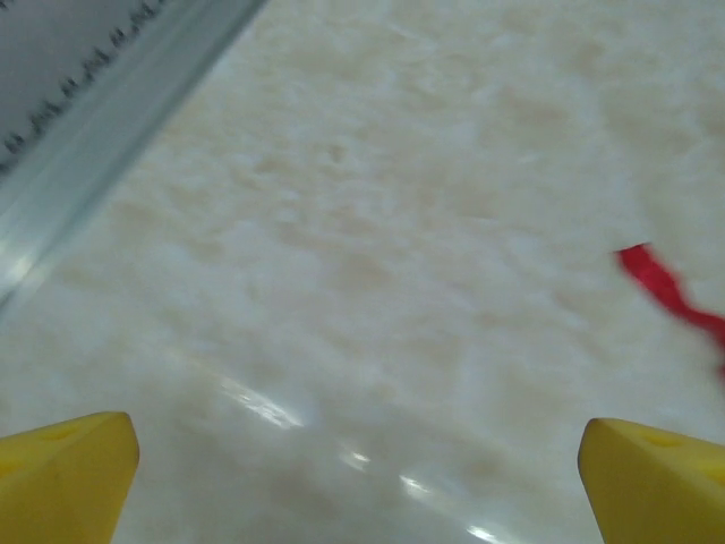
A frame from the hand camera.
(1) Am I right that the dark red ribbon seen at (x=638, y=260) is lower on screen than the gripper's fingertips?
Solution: No.
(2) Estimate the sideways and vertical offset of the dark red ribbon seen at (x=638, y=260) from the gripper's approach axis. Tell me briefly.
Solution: It's 18.2 cm right and 4.5 cm down.
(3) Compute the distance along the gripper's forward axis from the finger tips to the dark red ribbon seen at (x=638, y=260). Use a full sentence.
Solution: The gripper's remaining advance to be level with the dark red ribbon seen at (x=638, y=260) is 19.5 cm.
